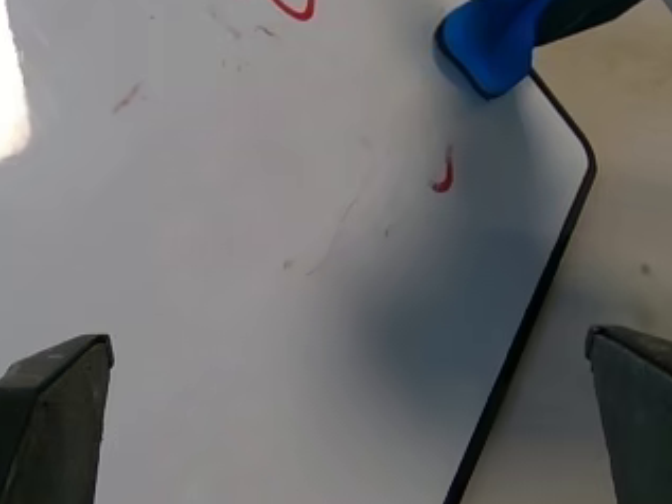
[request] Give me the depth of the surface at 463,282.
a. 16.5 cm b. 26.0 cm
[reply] b
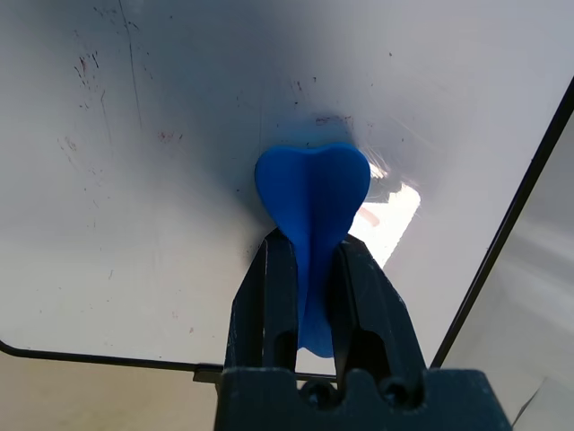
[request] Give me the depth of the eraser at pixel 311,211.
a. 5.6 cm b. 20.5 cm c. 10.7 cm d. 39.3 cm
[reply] c
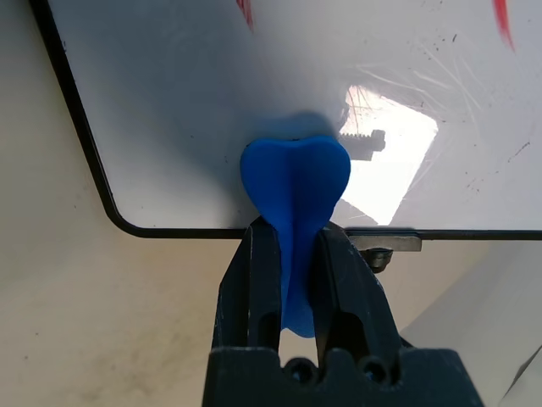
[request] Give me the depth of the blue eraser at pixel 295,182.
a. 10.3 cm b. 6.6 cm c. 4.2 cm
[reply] a
